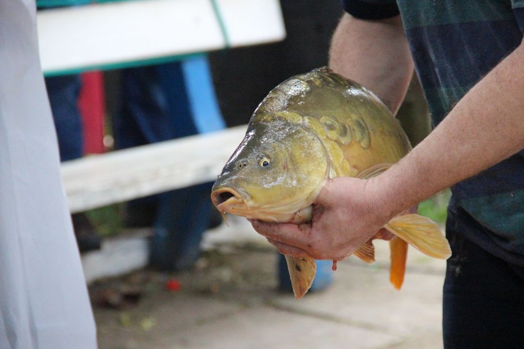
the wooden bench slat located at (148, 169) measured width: 122 mm
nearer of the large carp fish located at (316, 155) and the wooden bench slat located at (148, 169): The large carp fish
